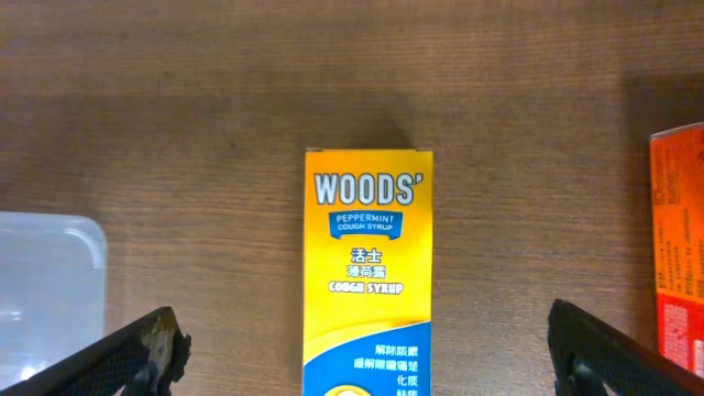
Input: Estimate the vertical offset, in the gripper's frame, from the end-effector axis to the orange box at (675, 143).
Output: Looks like 2.6 centimeters up.
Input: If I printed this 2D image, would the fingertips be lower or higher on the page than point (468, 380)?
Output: In the 2D image, the fingertips appear higher than point (468, 380).
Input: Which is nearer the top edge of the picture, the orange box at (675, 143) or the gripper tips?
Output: The orange box at (675, 143) is nearer the top of the picture than the gripper tips.
